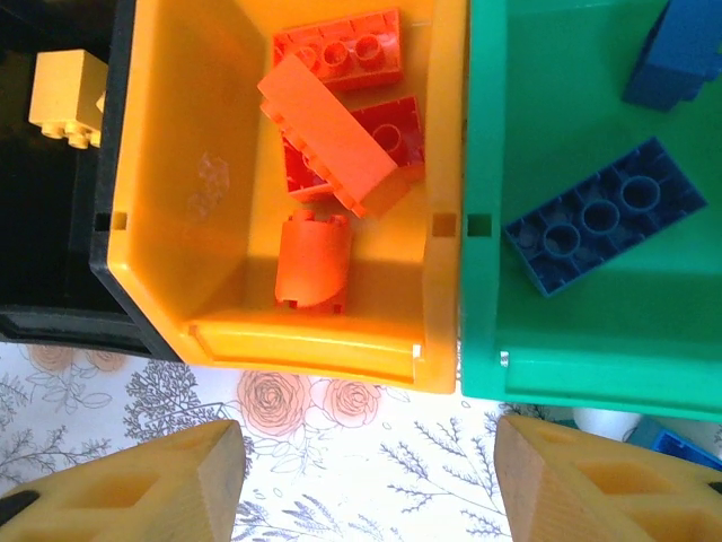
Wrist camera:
Q: Turning the camera which way, left or right, would succeed in moving the green bin at (564, 328) toward the centre of the frame?
A: left
B: right
A: B
Q: Moving sideways, through which edge could the black bin at (45, 237) leave the frame only after the longer trip: left or right?
A: right
B: left
A: A
Q: Of the gripper's right or left sides in the wrist camera view, which one has the small yellow block at (67, 96)?
A: left
B: right
A: A
Q: Want the black bin at (45, 237) closer to the image centre? Push it from which side, right or left?
A: right
B: left
A: B
Q: To group a napkin with the green bin at (564, 328), which side of the photo, left or right, should it be placed on?
A: left
B: right
A: B
Q: Which half of the frame is the better place to drop a tool that must not touch the small yellow block at (67, 96), left or right?
A: right
B: left
A: A
